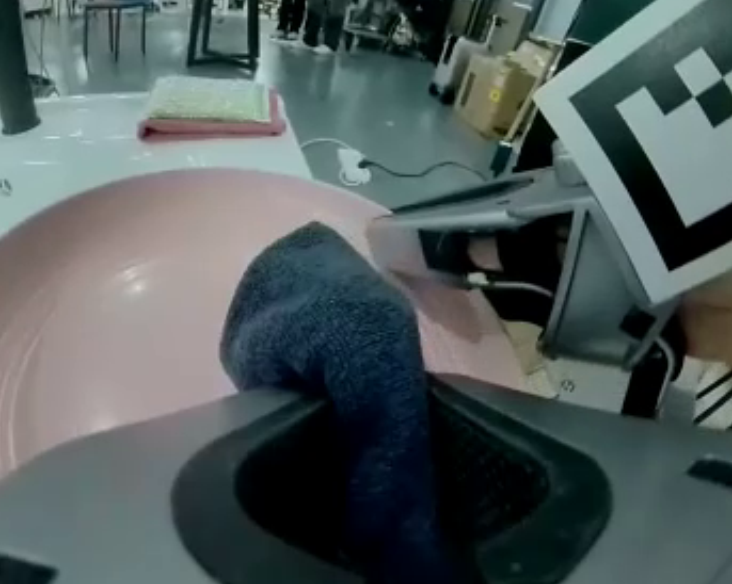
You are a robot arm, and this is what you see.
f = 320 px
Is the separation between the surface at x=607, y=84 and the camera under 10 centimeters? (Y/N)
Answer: Y
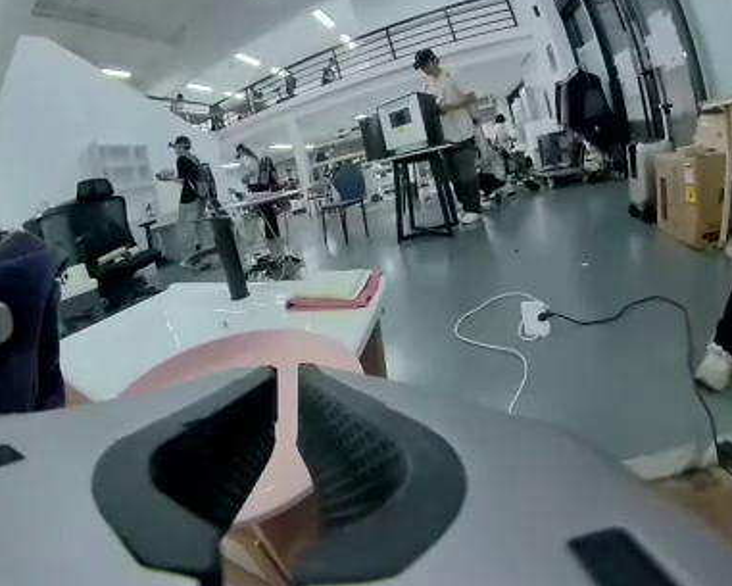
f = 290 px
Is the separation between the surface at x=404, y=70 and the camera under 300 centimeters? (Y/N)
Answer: N
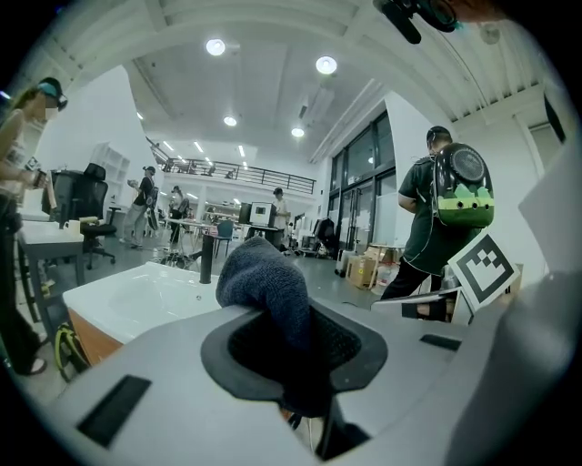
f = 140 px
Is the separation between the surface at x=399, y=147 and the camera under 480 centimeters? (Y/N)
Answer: Y
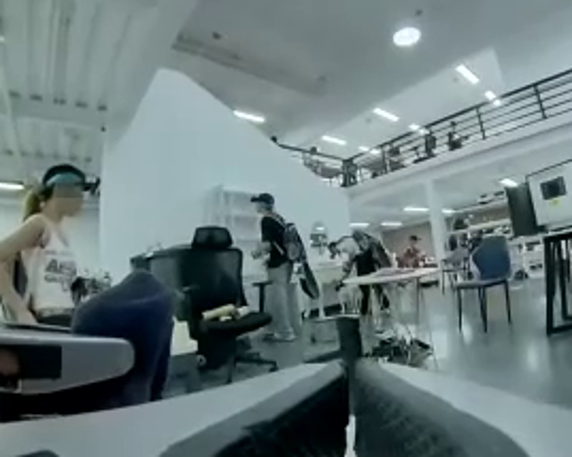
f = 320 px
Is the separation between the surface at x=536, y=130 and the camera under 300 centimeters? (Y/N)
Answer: N
